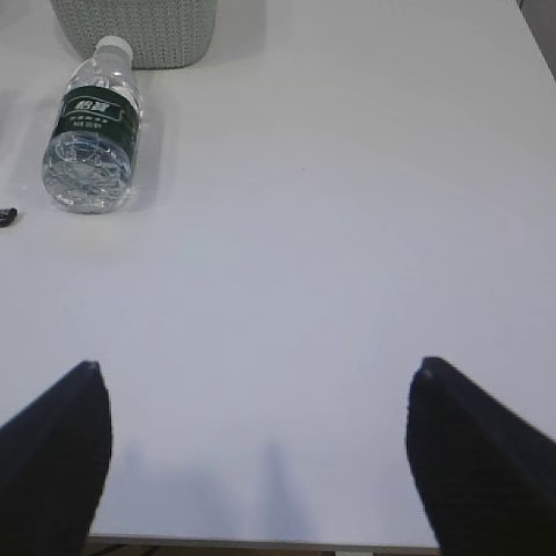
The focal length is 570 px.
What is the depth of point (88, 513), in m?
0.105
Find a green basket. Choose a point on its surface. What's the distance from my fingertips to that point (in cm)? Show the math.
Where the fingertips would meet: at (256, 375), depth ≈ 12.1 cm
Green basket: at (138, 29), depth ≈ 50.4 cm
Ahead = object depth - fingertip depth = 50.4 - 12.1 = 38.3 cm
Right of the fingertips ≈ -10.8 cm
Down from the fingertips ≈ -22.5 cm
Total distance = sqrt(ahead^2 + right^2 + down^2) = sqrt(38.3^2 + (-10.8)^2 + (-22.5)^2) = 45.7 cm
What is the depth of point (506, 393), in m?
0.349
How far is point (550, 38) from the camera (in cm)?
111.4
